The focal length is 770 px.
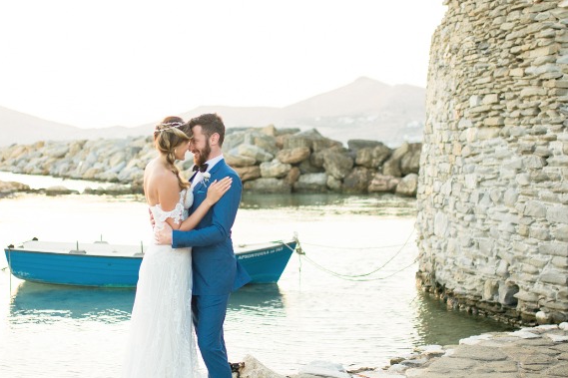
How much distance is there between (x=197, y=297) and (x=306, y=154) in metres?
36.1

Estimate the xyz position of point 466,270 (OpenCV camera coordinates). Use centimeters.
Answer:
(238, 108, 1027)

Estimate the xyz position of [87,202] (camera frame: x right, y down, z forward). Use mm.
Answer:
(-8880, 628, 34231)

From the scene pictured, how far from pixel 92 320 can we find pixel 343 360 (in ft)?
14.5

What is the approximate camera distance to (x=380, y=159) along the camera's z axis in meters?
40.6

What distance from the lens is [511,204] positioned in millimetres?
9258

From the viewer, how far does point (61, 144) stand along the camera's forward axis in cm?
7400

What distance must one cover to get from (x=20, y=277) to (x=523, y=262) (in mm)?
9153

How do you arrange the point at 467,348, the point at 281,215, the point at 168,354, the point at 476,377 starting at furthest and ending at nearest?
the point at 281,215
the point at 467,348
the point at 476,377
the point at 168,354

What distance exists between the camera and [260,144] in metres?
41.3

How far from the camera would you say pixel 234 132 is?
148 ft

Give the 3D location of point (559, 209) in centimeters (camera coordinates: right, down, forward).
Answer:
(300, 23, 866)

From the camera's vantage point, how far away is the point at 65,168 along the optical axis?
6093cm

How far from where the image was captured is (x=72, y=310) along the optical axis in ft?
40.2

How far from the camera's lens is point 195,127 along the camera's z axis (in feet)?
14.2

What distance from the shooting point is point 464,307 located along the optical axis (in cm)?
1059

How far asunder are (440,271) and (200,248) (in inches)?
293

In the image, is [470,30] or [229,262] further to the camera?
[470,30]

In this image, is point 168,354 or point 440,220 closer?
point 168,354

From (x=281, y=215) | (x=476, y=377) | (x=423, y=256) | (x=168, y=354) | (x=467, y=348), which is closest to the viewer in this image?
(x=168, y=354)

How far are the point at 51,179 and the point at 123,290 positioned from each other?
45.9m

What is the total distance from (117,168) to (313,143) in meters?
17.2

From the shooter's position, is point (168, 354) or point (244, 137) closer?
point (168, 354)
